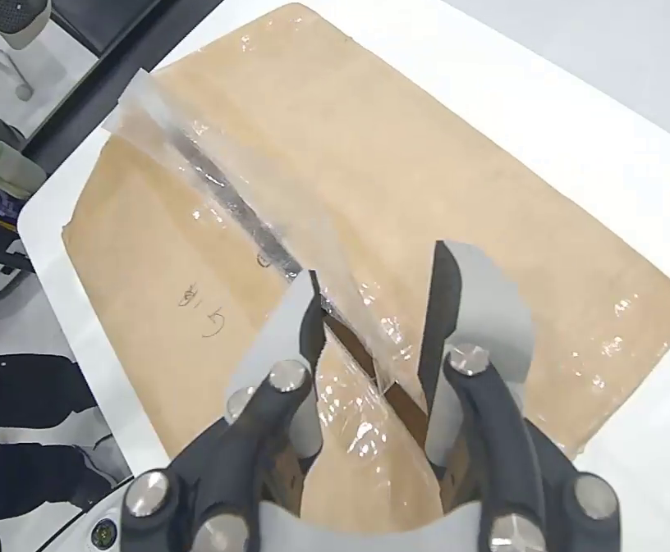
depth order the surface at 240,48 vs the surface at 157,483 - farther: surface at 240,48
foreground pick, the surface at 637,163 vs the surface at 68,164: surface at 637,163
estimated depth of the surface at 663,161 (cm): 30
